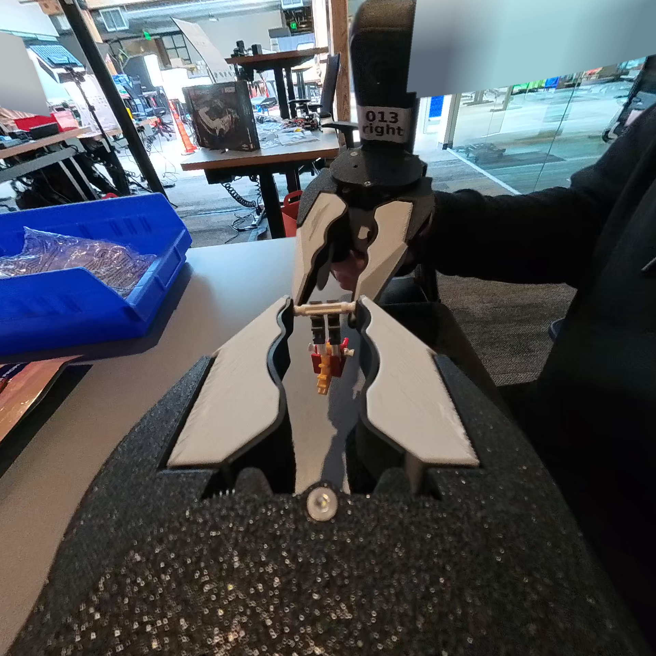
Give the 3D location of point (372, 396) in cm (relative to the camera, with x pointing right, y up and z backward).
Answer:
(1.3, -1.9, -7.8)

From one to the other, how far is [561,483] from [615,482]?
34 millimetres

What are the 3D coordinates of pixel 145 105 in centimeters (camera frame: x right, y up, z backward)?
(-271.8, 331.9, -410.4)

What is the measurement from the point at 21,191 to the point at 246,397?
137.17 inches

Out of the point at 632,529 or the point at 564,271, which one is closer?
the point at 632,529

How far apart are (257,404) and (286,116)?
271.2cm

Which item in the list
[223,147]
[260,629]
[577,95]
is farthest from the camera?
[577,95]

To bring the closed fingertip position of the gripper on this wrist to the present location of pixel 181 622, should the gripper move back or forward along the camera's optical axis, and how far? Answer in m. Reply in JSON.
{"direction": "back", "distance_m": 0.113}

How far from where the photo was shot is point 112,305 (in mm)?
288

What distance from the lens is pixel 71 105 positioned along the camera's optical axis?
2.258 meters

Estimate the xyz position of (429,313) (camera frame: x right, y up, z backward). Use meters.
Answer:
(0.107, 0.015, -0.290)

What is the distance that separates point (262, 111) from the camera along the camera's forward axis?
4752 mm

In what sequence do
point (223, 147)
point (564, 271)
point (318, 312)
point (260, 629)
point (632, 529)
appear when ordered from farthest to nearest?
point (223, 147) → point (564, 271) → point (632, 529) → point (318, 312) → point (260, 629)

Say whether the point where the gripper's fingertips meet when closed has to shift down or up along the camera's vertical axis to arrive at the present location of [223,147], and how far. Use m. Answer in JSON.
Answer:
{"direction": "up", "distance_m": 0.940}

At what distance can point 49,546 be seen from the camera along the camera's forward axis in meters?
0.184

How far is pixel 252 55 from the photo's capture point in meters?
1.878

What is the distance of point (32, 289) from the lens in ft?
0.864

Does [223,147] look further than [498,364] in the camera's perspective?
Yes

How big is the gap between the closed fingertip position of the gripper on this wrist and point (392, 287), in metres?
0.216

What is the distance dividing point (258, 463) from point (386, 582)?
0.037 meters

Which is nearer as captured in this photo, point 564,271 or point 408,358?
point 408,358

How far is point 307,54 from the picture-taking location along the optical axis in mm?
1900

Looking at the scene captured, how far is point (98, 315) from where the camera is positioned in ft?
0.971

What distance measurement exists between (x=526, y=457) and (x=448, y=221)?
0.945 ft

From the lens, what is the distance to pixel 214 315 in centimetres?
34.9

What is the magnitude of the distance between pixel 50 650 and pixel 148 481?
0.078 ft

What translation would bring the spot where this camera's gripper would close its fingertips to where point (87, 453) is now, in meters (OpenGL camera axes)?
(-0.201, -0.120, -0.078)
